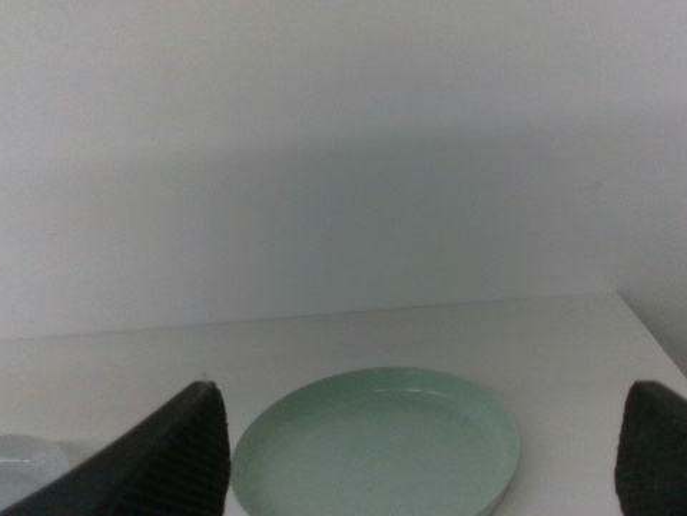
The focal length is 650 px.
What's the camera's distance to the mint bowl seen at (377, 443)? around 455 mm
From where the camera sits, does pixel (455, 473) lie nearer than pixel (610, 261)? (Y/N) Y
closest to cam between pixel (557, 429) and pixel (211, 467)? pixel (211, 467)
I need the actual distance from pixel (438, 171) to the mint bowl seen at (377, 443), not the on-screen one. around 280 mm
Is pixel (468, 301) less than 900 mm out from the lens? (Y/N) Y
